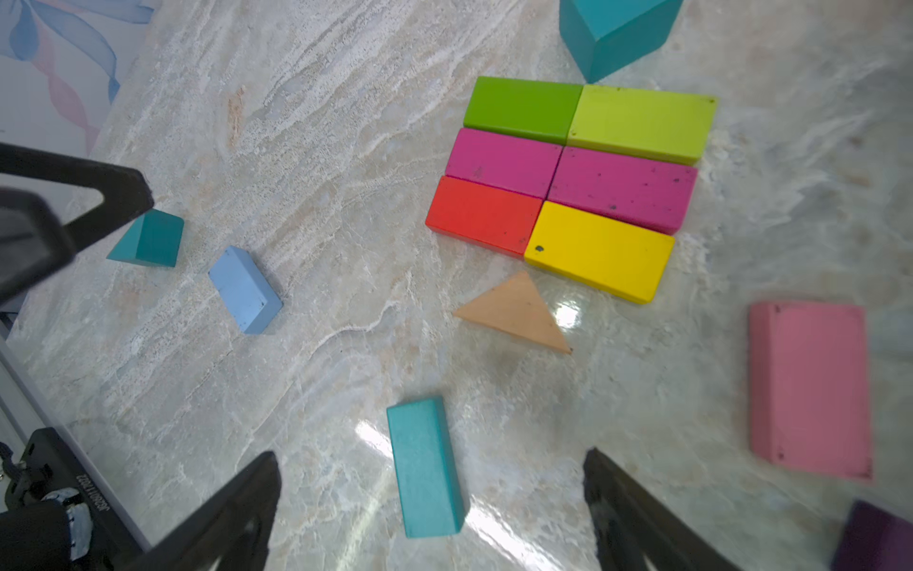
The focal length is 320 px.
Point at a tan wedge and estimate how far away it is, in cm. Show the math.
Location: (516, 316)
Edge pixels: (511, 335), (530, 278)
Size in pixels = √((530 − 511)² + (335 − 278)²) = 60 px
True size ≈ 2.7 cm
Depth = focal length × true size / size in pixels = 320 × 2.7 / 60 = 14.4 cm
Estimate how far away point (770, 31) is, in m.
0.16
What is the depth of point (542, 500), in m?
0.16
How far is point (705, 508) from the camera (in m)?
0.14
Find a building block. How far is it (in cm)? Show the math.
Location: (563, 183)
Edge pixels: (612, 218), (630, 156)
Size in pixels = √((630 − 612)² + (218 − 156)²) = 65 px
True size ≈ 3.1 cm
Depth = focal length × true size / size in pixels = 320 × 3.1 / 65 = 15.3 cm
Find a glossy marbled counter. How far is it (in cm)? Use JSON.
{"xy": [321, 124], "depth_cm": 24.8}
